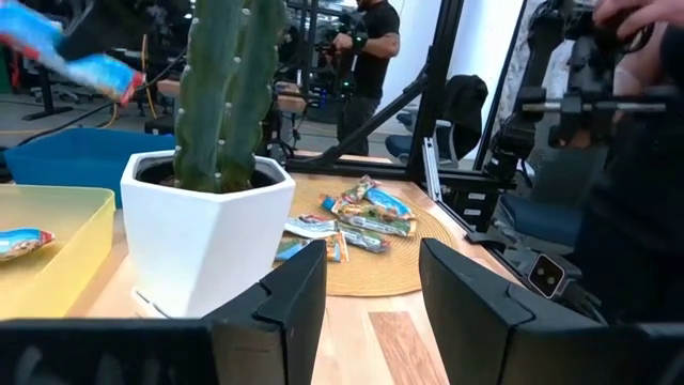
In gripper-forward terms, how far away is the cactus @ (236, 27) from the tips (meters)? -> 0.171m in the pointing direction.
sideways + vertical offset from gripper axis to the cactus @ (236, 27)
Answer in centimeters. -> To center the cactus @ (236, 27) on the tool axis, the gripper moves 8.7cm left and 8.4cm up.
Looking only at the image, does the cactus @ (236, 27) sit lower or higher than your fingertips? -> The cactus @ (236, 27) is higher in the image.
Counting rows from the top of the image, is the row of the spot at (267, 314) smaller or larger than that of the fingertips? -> The row number is larger for the spot at (267, 314).
